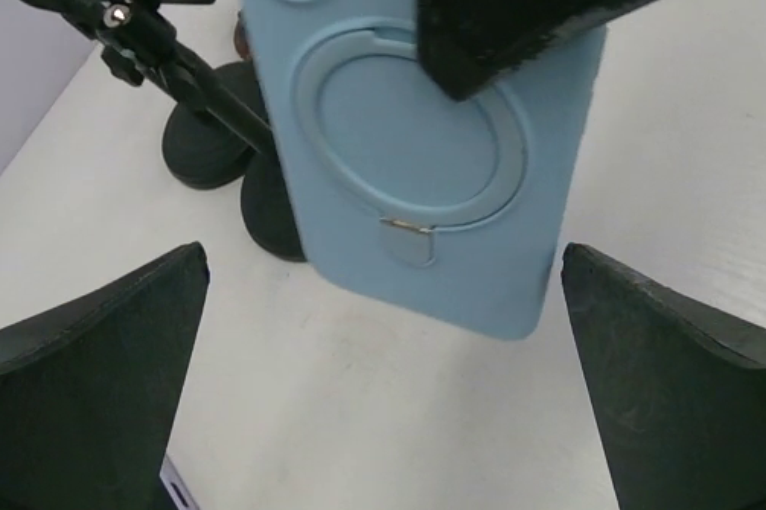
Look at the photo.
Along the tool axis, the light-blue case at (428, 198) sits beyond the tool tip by 1.0cm.
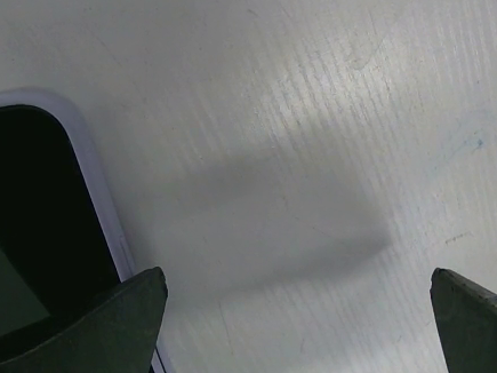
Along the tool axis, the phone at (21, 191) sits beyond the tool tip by 1.1cm.
